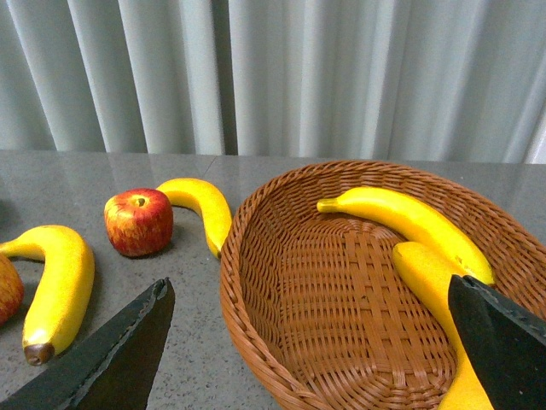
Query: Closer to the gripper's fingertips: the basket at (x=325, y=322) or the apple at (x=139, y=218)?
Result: The basket.
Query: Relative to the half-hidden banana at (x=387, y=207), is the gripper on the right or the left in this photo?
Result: Left.
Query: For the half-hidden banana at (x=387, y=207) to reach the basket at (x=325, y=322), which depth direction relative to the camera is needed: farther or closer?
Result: Closer.
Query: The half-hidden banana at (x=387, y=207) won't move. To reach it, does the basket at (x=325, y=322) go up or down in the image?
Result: Up.
